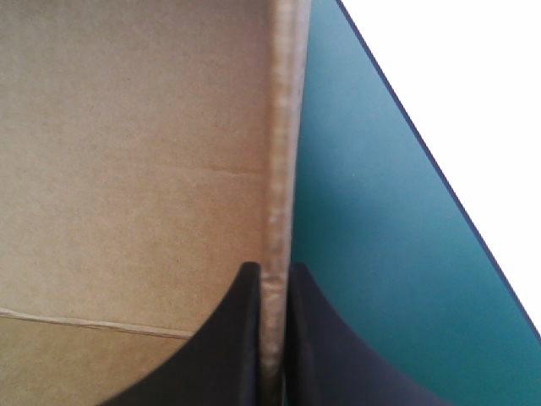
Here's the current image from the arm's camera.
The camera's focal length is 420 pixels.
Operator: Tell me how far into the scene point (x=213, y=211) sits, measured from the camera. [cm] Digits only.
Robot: 17.9
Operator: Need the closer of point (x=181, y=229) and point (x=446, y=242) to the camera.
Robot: point (x=181, y=229)
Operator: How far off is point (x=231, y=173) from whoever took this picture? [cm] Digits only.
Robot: 17.5
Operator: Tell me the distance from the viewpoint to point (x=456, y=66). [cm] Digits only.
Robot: 21.3
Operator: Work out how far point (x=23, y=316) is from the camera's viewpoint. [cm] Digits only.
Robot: 20.6
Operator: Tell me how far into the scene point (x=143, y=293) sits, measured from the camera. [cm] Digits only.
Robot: 19.3
